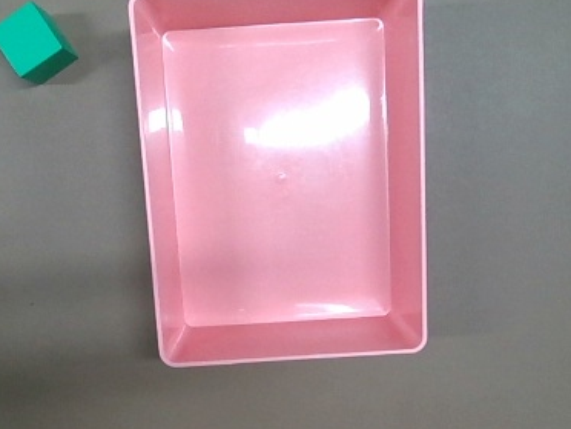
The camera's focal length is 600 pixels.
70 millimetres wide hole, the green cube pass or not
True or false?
True
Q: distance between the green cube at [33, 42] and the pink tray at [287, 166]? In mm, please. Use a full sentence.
The real-world distance between the green cube and the pink tray is approximately 264 millimetres.
